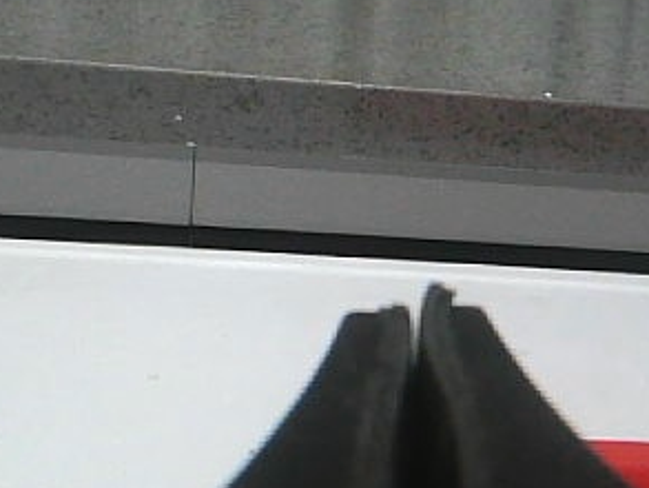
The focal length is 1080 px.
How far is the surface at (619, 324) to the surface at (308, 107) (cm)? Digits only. 18.9
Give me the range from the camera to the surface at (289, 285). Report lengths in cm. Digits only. 55.4
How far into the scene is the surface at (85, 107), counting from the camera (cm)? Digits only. 54.8
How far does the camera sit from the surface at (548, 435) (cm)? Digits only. 9.0
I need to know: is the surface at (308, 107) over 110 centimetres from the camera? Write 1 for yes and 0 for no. 0
